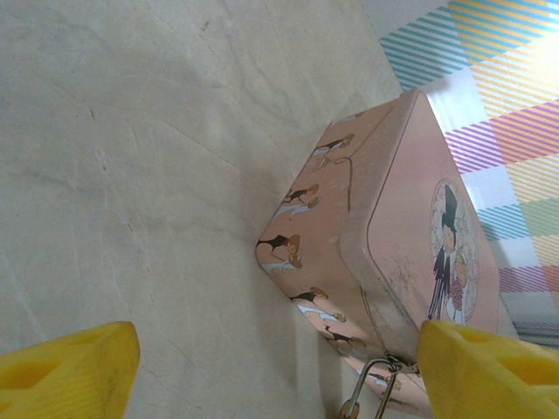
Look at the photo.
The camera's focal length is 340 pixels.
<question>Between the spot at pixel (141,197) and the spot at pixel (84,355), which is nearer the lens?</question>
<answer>spot at pixel (84,355)</answer>
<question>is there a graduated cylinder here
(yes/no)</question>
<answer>No</answer>
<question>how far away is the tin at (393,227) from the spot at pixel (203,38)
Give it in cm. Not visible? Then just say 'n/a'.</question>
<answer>17</answer>
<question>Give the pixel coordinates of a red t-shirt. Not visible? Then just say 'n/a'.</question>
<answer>n/a</answer>
